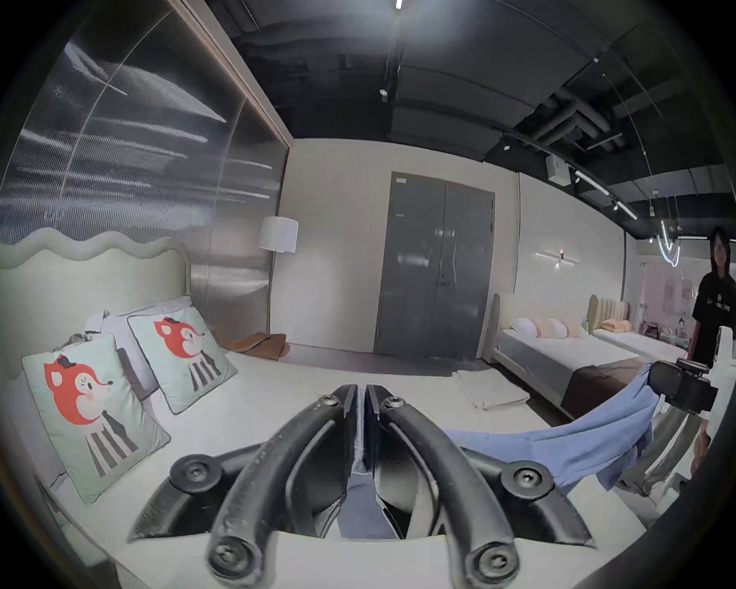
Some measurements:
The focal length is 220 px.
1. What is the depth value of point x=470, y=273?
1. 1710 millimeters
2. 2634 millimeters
2
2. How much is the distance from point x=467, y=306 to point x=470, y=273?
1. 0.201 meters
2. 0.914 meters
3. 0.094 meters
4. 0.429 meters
4
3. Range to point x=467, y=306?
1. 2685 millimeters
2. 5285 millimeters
1
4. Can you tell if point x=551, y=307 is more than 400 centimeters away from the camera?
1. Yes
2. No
2
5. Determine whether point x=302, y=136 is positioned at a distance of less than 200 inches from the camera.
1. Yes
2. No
1
